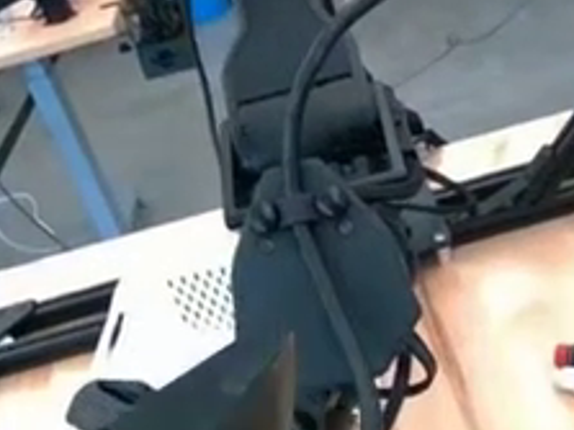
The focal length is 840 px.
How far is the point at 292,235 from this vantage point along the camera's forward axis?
0.936 feet

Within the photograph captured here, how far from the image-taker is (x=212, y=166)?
2962mm

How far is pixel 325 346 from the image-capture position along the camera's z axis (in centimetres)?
28.0

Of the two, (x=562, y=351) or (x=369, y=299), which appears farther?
(x=562, y=351)

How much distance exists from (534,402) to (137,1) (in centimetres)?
180.9

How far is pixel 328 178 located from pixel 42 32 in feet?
6.015

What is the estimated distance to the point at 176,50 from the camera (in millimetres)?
2106

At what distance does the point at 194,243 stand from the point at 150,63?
51.92 inches

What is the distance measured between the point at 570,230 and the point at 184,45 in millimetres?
1569

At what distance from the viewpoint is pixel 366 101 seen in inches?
14.05

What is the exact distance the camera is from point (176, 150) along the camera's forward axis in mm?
3145

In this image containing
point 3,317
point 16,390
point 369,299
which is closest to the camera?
point 369,299

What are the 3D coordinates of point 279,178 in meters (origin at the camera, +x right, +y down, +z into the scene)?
(-0.002, -0.013, 0.295)

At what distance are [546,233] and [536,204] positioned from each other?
27mm

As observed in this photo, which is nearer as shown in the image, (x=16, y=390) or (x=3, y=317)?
(x=16, y=390)

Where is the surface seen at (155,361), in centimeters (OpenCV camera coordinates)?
(-9.4, 10.8, 62.9)

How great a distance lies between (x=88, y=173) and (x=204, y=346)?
1.852 metres

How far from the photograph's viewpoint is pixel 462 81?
9.783 feet

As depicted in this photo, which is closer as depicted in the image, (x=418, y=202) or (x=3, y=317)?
(x=418, y=202)

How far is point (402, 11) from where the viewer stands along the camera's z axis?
12.207 feet

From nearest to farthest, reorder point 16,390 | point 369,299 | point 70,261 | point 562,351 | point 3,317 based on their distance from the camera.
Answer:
point 369,299, point 562,351, point 16,390, point 3,317, point 70,261

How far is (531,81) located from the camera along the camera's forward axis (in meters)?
2.827

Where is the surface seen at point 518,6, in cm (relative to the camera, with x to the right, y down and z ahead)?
(97.7, -87.9, 342.5)
